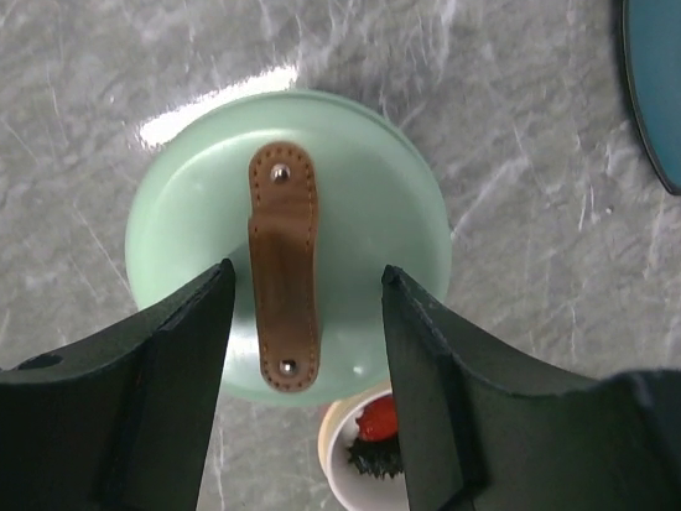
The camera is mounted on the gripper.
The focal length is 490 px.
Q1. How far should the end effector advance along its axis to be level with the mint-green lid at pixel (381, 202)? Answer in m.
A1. 0.019 m.

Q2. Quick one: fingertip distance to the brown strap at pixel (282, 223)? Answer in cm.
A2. 2.0 cm.

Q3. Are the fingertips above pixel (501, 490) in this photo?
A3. Yes.

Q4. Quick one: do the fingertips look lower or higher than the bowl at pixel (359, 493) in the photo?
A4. Higher.

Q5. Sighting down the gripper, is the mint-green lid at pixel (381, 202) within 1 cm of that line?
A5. No.

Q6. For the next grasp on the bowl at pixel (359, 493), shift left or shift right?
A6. Right.

